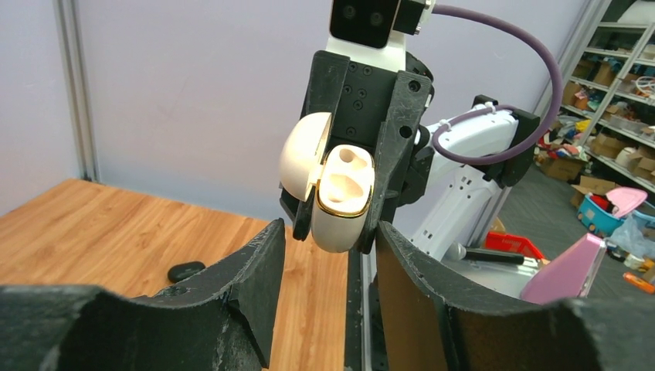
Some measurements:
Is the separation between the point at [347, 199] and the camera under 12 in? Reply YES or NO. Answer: YES.
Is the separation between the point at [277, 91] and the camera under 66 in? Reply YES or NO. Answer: YES.
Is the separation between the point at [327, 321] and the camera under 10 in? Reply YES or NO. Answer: NO.
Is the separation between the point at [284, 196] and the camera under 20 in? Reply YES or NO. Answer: YES.
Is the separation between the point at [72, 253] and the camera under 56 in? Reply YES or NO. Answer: YES.
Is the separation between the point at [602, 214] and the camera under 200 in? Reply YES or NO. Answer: YES.
